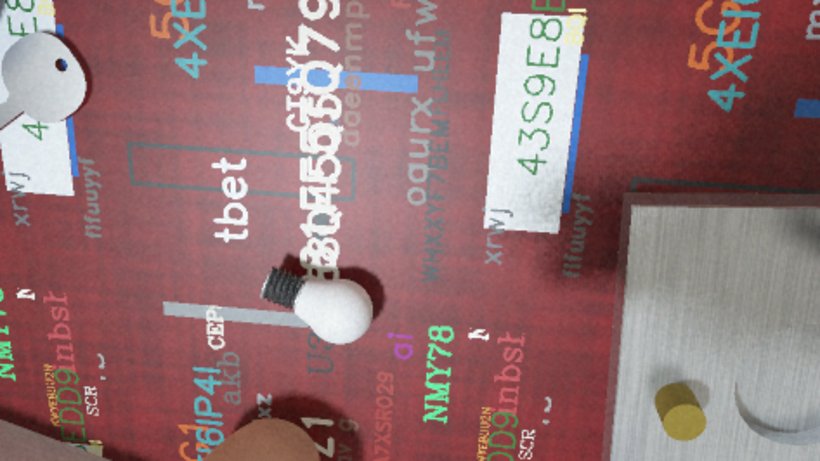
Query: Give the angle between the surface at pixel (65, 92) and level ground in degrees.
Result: 0 degrees.
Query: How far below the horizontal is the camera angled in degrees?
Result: 74 degrees.
